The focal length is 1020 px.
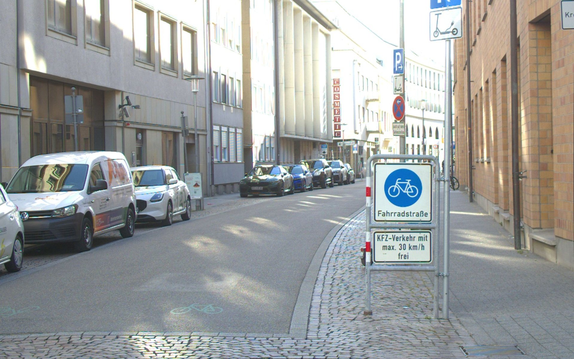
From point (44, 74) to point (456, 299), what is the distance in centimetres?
1771

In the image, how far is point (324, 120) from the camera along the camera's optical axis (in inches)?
2983

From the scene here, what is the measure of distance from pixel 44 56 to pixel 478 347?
63.1 ft

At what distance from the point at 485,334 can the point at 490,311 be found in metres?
1.29

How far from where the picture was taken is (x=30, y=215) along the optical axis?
15547 millimetres

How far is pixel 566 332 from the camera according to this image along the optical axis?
9284 millimetres

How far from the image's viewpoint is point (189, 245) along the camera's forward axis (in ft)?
60.4

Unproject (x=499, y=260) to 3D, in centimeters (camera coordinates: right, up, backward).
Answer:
(325, -127, -1553)

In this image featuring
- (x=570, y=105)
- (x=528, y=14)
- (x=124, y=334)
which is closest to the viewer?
(x=124, y=334)

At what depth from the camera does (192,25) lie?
41.2m

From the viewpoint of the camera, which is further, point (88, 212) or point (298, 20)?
point (298, 20)

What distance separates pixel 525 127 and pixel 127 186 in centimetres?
784

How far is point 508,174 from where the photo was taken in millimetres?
24554

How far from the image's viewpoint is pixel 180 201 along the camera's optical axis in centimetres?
2520

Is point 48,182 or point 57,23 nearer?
point 48,182

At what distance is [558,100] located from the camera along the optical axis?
1559cm

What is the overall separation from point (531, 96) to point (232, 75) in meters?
30.5

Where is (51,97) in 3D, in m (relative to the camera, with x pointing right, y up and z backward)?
(-6.36, 2.11, -27.88)

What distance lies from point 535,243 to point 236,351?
30.0 ft

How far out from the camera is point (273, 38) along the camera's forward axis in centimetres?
5789

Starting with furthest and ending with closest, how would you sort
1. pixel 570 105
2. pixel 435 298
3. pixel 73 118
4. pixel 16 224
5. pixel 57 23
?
pixel 73 118 > pixel 57 23 > pixel 16 224 > pixel 570 105 > pixel 435 298

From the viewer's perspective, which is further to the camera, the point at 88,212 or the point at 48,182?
the point at 48,182

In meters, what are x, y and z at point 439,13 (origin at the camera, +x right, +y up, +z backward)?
(1.56, 1.63, -10.35)
